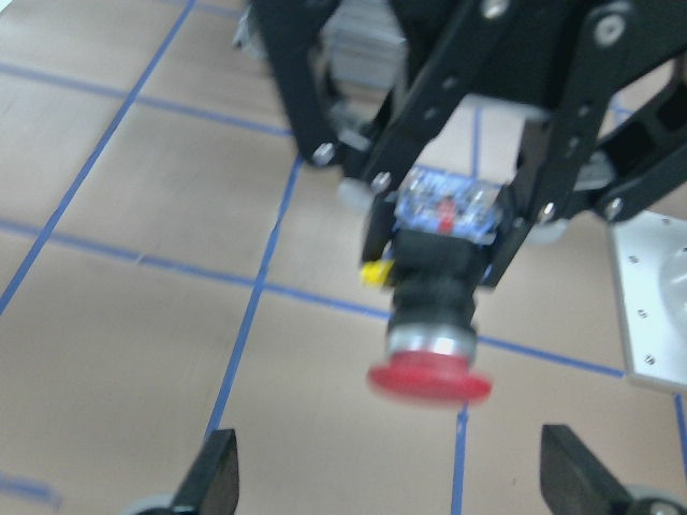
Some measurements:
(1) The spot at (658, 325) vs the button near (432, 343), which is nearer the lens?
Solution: Pretty sure it's the button near (432, 343).
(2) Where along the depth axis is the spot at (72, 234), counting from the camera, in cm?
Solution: 52.6 cm, roughly.
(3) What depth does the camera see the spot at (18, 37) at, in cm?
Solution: The camera is 64.0 cm from the spot at (18, 37).
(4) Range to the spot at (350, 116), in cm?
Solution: 17.1 cm from the camera.
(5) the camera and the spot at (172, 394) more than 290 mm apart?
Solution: Yep.
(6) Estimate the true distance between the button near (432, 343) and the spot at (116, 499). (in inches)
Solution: My estimate is 14.7 in.
